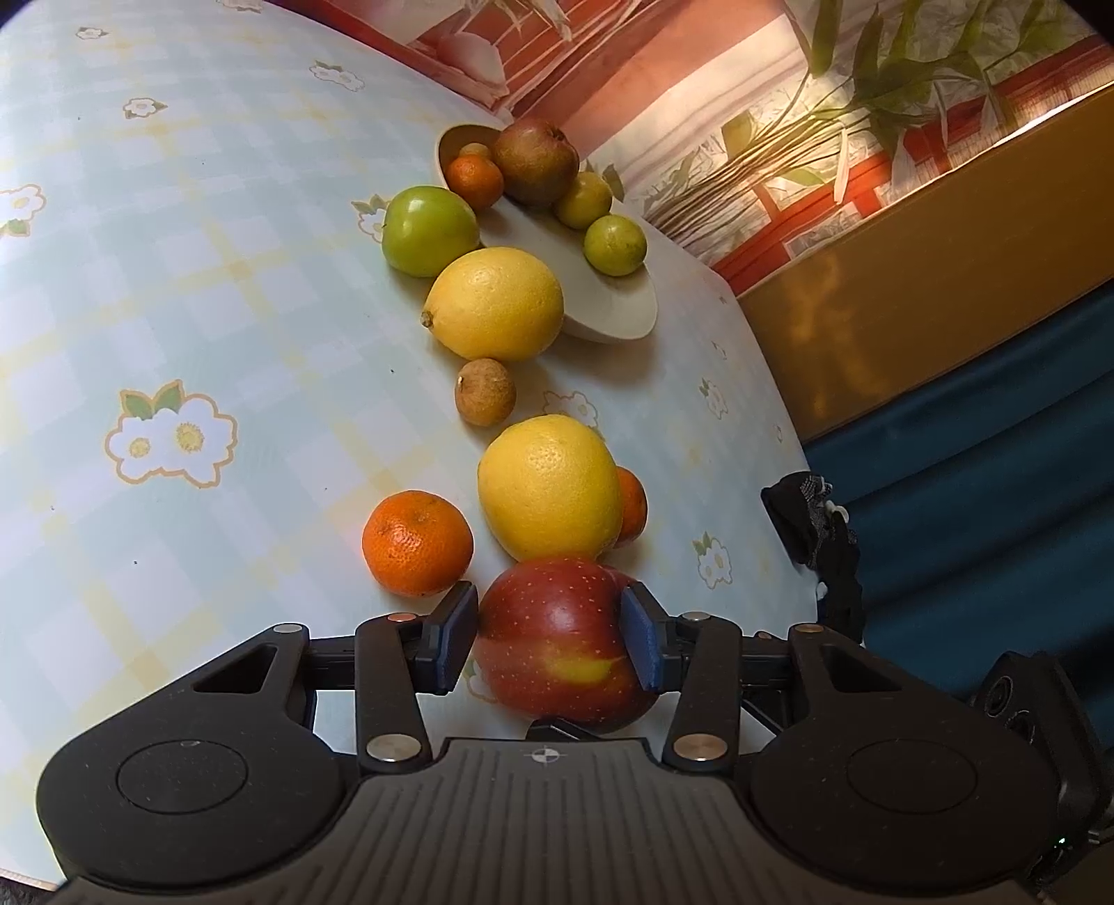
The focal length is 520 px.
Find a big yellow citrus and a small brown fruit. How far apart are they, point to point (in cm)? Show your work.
Big yellow citrus: pixel (551, 488), depth ≈ 18.3 cm
Small brown fruit: pixel (486, 392), depth ≈ 21.4 cm
Gap across the image ≈ 4.7 cm
Depth gap = 21.4 - 18.3 = 3.1 cm
Total distance = √(gap across the image² + depth gap²) = √(4.7² + 3.1²) = 5.6 cm
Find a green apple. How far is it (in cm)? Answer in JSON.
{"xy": [429, 230], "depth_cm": 21.1}
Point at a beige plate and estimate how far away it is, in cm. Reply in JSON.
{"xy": [613, 314], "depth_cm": 35.8}
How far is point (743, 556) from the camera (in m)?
0.36
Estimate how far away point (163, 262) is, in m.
0.15
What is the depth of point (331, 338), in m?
0.20
